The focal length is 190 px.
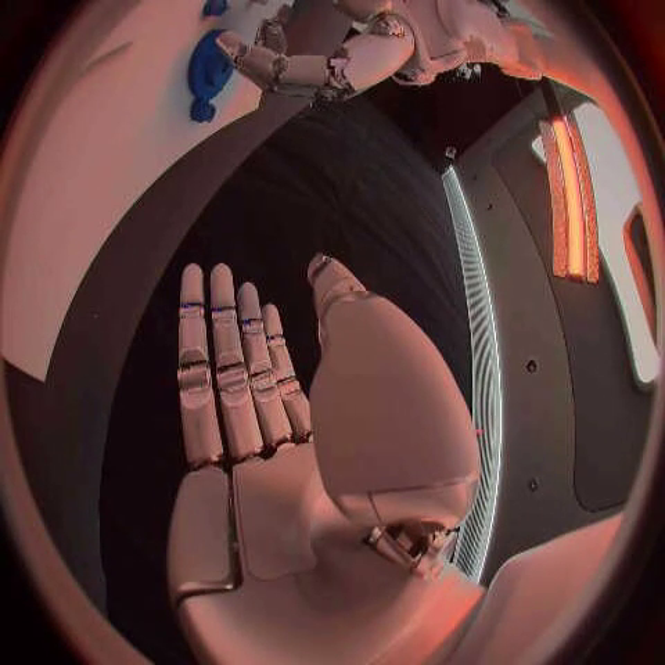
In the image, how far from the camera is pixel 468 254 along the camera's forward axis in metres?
1.60

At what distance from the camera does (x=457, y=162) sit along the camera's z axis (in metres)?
1.68

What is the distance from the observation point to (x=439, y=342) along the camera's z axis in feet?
3.68
